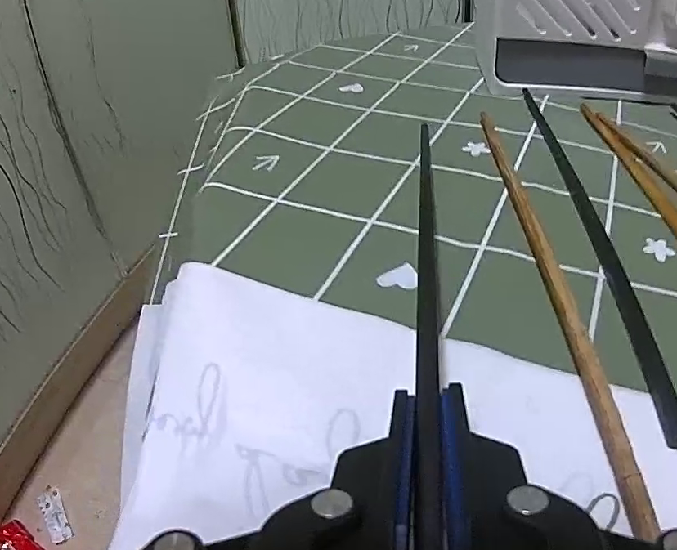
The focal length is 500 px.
Along the camera's viewing axis, the spot at <166, 503> is 14.5 centimeters out.
The spot at <621, 359> appears at a camera distance of 14.6 centimeters.
In the depth comparison of the spot at <364, 48> and the spot at <423, 314>, the closer one is the spot at <423, 314>.
Of the spot at <268, 78> and the spot at <360, 299>, the one farther from the camera is the spot at <268, 78>.
